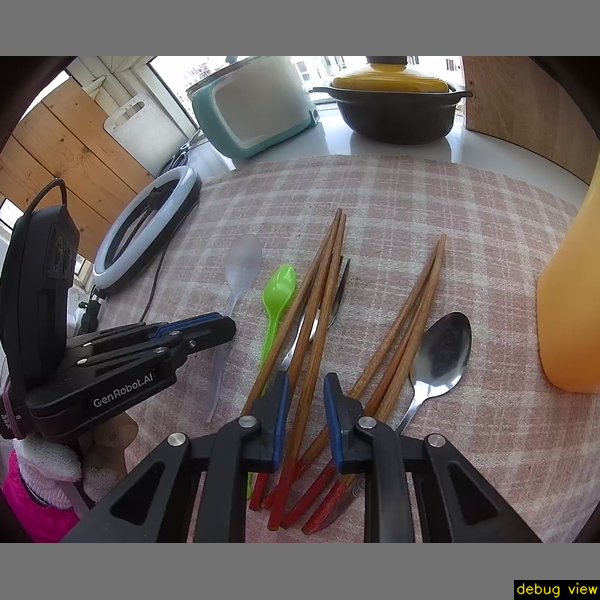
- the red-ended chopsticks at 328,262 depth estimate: 5.9 inches
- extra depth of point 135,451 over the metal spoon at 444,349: 1.7 inches
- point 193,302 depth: 7.8 inches
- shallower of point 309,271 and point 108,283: Point 309,271
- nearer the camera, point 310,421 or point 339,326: Point 310,421
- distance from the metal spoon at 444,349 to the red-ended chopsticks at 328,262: 3.6 inches
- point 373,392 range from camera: 4.7 inches
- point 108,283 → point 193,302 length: 7.2 inches
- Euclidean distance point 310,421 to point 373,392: 1.6 inches
